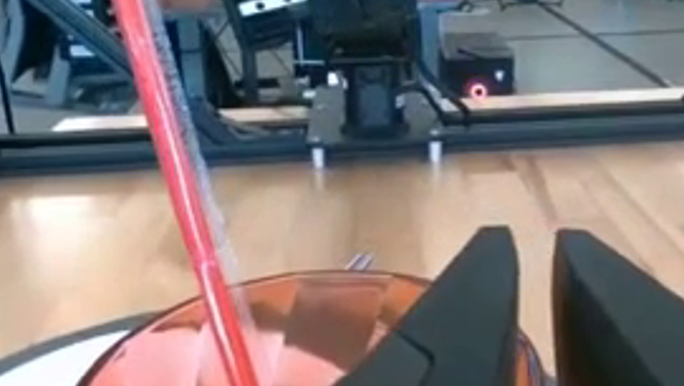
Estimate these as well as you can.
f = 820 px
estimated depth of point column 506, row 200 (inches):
26.2
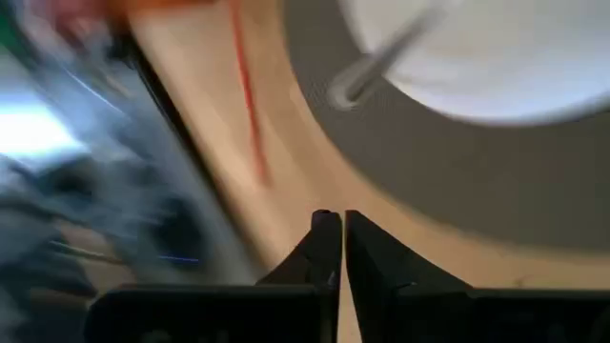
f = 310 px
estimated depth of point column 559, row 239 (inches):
8.9
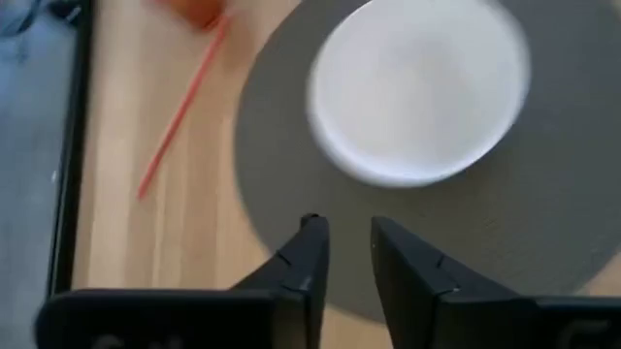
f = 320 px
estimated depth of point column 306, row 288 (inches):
2.4
